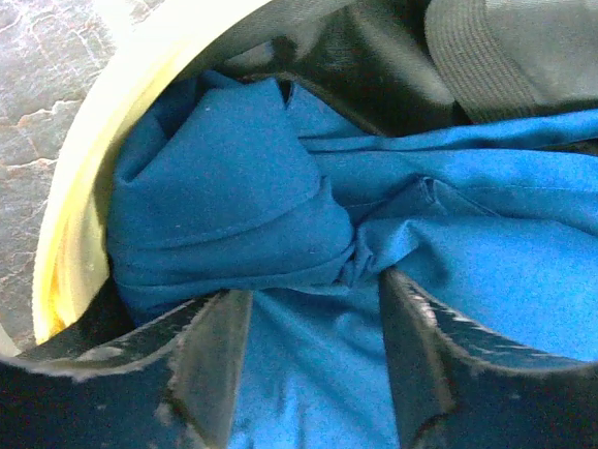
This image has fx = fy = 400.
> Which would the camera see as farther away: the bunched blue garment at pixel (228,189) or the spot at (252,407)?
spot at (252,407)
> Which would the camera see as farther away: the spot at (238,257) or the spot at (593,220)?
spot at (593,220)
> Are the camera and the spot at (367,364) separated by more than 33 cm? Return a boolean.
False
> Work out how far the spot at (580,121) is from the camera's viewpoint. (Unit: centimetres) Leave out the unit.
13.8
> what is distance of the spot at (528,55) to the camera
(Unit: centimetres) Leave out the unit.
13.7
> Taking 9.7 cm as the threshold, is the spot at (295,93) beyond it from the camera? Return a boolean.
True
